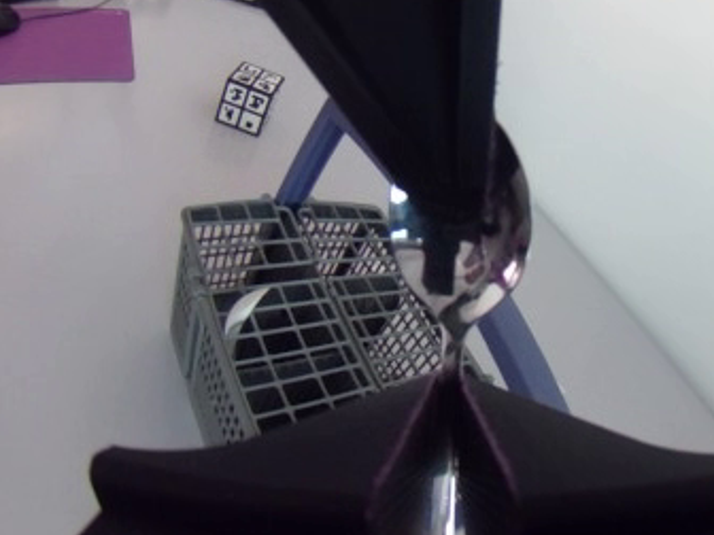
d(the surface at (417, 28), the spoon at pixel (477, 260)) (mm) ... 47
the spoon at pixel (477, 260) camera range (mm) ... 96
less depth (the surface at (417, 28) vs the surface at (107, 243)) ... surface at (417, 28)
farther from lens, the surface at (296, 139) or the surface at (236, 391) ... surface at (296, 139)
